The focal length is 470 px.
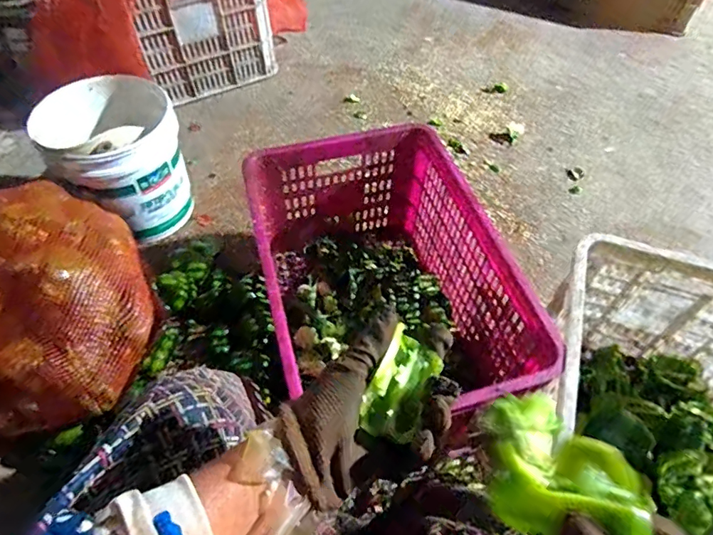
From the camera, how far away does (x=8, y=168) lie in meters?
1.30

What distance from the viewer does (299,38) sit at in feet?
5.42

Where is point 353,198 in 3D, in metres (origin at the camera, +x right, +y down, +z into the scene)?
(-0.007, -0.148, 1.001)

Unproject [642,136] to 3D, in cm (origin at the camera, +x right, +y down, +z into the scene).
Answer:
(81.2, -37.2, 133.0)

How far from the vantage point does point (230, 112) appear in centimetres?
141.1

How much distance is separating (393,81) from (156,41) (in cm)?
70.7

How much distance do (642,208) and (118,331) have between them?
1.17 m

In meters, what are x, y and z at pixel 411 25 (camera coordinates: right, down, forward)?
(0.202, -0.883, 1.715)

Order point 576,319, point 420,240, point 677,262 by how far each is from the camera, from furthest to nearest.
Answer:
point 420,240 → point 677,262 → point 576,319

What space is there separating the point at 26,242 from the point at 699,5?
7.082 ft

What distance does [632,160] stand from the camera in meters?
1.26

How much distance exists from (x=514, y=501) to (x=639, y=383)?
2.451 ft

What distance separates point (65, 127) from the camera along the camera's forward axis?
1005 millimetres

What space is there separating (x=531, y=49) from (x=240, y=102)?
0.98 m

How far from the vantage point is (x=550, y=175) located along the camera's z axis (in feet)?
4.09

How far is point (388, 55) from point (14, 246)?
127.5cm

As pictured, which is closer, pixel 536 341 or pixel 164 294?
pixel 536 341

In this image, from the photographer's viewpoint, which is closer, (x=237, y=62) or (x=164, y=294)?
(x=164, y=294)

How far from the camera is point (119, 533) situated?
267 millimetres

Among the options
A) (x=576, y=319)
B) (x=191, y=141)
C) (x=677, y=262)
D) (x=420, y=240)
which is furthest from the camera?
(x=191, y=141)

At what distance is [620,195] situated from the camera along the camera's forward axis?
118.2 centimetres

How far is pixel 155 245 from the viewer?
1.10 m

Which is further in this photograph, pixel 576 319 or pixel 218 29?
pixel 218 29
